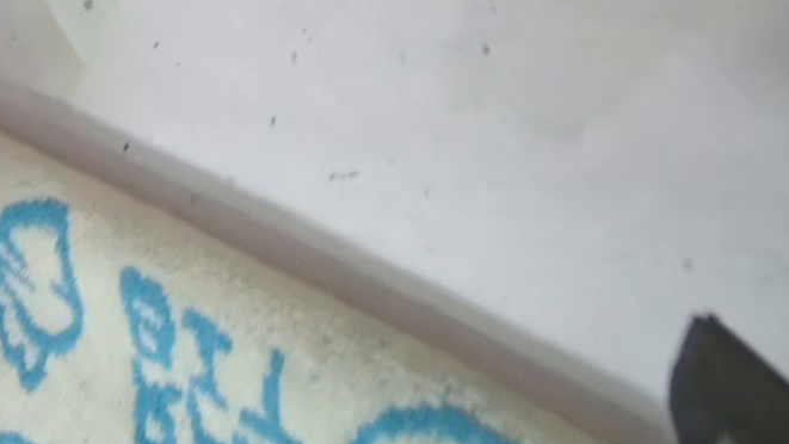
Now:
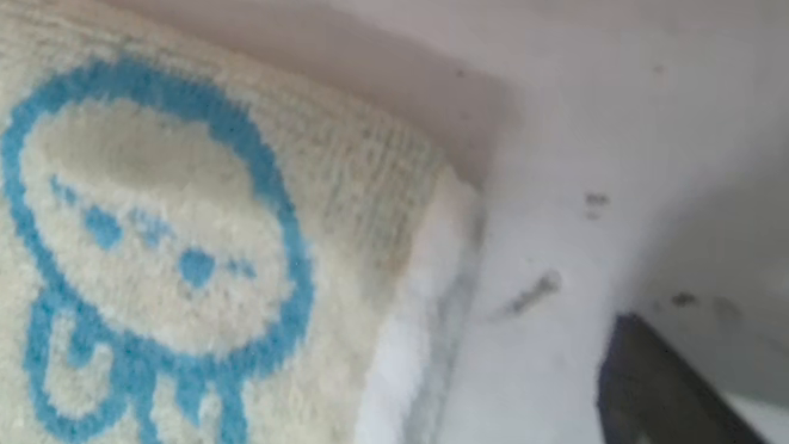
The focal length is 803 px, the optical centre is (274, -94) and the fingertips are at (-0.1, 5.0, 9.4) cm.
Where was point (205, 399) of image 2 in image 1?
out of view
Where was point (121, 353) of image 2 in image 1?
out of view
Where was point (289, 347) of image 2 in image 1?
out of view
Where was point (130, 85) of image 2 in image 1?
[454, 431]
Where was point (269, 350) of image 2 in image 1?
out of view
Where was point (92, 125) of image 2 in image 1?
out of view
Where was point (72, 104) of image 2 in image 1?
[406, 435]
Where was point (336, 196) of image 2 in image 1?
out of view
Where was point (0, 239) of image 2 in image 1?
out of view
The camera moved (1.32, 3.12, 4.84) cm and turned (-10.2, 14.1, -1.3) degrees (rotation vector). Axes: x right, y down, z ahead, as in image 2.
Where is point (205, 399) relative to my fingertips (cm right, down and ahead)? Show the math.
In image 1: out of view, so can't triangulate
Depth by eye ≈ 11.6 cm
Right of the camera ≈ -1.0 cm
Down from the camera ≈ 6.6 cm
Offset = (right, down, depth) − fingertips = (-1.0, 6.6, 11.6) − (-0.1, 5.0, 9.4) = (-0.9, 1.6, 2.2) cm
Is that point where the fingertips would close? no
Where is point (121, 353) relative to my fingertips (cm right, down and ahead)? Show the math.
In image 1: out of view, so can't triangulate
Depth by eye ≈ 12.0 cm
Right of the camera ≈ -2.3 cm
Down from the camera ≈ 6.2 cm
Offset = (right, down, depth) − fingertips = (-2.3, 6.2, 12.0) − (-0.1, 5.0, 9.4) = (-2.2, 1.2, 2.6) cm
Is that point where the fingertips would close? no
